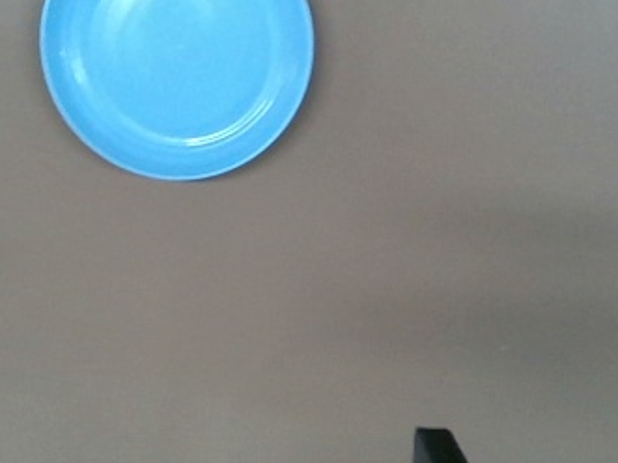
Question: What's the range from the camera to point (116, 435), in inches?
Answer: Approx. 25 in

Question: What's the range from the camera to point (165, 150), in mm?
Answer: Approx. 551 mm

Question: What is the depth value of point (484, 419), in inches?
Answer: Approx. 25 in

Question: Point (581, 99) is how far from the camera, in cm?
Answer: Approx. 56 cm

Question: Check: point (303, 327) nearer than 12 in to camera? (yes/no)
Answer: No

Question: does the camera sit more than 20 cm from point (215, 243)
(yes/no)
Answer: Yes

